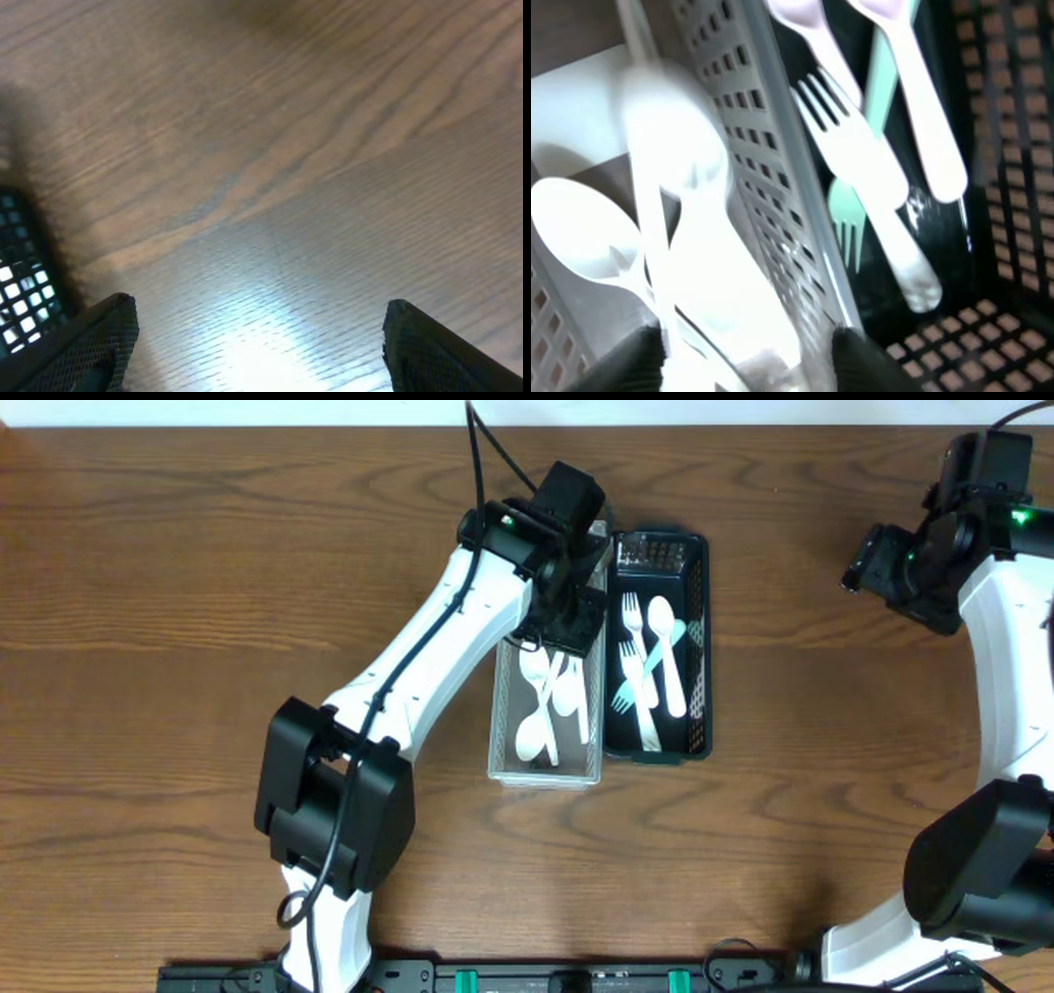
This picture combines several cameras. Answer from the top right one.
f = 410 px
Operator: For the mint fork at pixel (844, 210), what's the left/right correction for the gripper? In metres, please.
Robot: right by 0.052 m
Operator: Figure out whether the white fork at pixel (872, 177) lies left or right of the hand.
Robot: right
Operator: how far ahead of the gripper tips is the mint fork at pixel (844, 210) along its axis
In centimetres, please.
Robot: 11.3 cm
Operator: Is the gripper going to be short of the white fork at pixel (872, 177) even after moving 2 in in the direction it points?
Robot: yes
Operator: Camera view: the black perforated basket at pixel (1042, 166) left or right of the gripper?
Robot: right
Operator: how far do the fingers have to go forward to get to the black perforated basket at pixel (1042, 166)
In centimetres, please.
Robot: 10.3 cm
